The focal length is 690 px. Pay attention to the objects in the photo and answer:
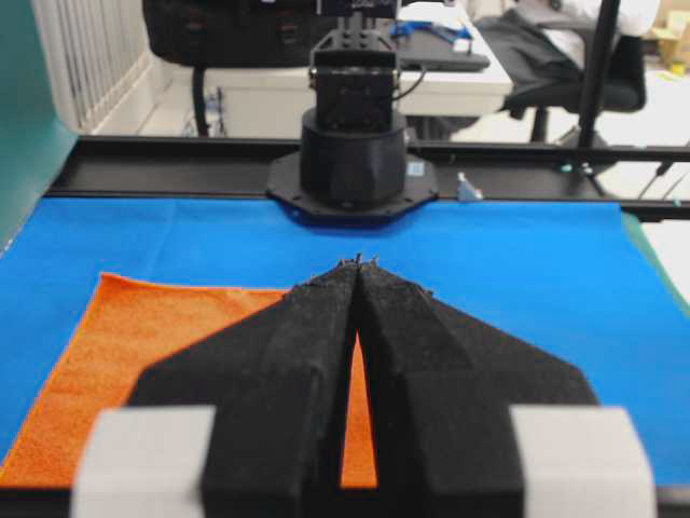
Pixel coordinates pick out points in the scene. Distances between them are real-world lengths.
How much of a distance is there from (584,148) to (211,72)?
0.762 m

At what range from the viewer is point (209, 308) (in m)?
0.627

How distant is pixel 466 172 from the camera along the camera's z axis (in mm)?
887

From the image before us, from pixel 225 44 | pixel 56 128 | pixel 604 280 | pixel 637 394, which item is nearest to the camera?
pixel 637 394

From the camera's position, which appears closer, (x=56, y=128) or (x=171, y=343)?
(x=171, y=343)

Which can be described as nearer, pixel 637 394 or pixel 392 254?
pixel 637 394

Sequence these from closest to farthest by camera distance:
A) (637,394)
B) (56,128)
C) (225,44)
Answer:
(637,394) < (56,128) < (225,44)

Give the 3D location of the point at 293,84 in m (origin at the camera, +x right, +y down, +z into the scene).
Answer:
(-0.077, -0.337, 1.361)

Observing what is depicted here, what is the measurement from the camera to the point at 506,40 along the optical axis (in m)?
1.870

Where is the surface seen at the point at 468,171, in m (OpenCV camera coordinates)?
(0.176, -0.108, 0.890)

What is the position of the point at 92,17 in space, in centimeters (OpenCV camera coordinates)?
(-57.2, -56.3, 162.5)

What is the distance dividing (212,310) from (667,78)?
3.361 m

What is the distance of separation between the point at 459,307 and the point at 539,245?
0.152 m

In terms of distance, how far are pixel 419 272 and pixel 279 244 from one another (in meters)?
0.151

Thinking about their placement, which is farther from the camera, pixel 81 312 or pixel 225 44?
pixel 225 44

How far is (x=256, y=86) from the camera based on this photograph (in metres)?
1.368

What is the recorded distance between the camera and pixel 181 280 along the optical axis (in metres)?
0.667

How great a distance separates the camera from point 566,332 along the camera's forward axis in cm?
60.0

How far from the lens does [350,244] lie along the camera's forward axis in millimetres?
724

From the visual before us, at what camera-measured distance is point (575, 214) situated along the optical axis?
0.789 meters

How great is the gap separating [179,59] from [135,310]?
0.835 m

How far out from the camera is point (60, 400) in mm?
523

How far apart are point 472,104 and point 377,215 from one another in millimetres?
739
